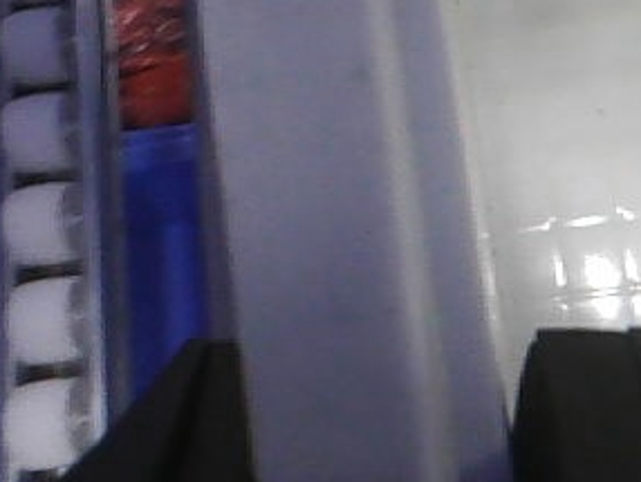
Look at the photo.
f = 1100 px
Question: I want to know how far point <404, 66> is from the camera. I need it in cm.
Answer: 9.9 cm.

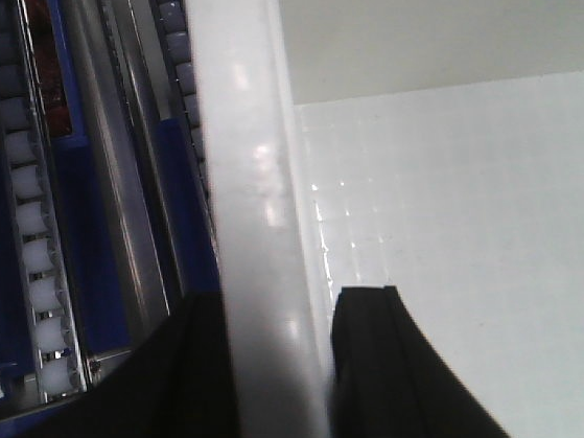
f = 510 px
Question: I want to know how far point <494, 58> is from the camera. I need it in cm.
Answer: 29.3 cm.

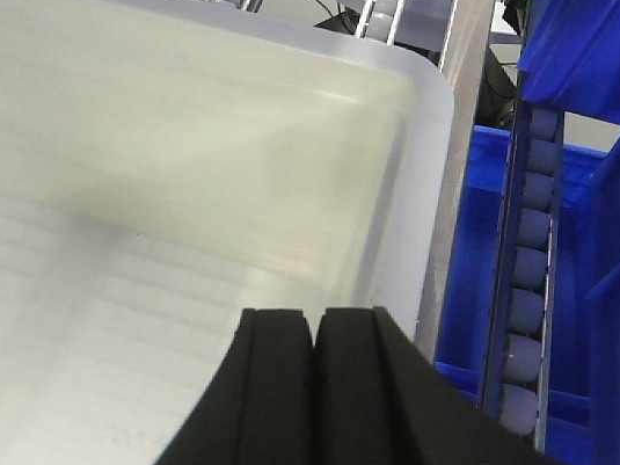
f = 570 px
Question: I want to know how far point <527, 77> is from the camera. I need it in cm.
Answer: 48.7 cm.

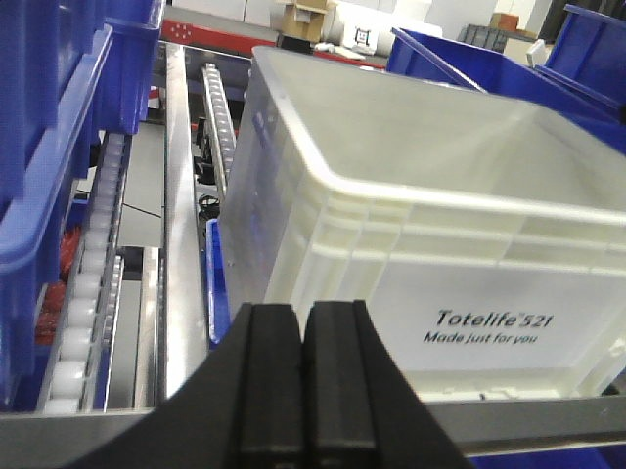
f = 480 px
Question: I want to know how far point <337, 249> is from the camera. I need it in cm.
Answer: 31.7 cm.

